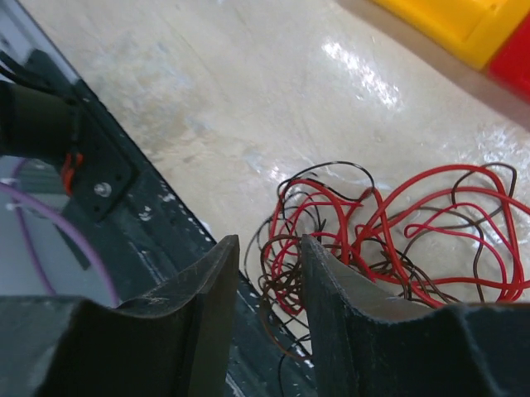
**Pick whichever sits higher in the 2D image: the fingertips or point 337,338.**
the fingertips

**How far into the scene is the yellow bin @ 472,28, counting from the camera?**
161 mm

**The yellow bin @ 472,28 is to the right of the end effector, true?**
yes

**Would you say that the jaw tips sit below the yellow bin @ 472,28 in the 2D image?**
yes

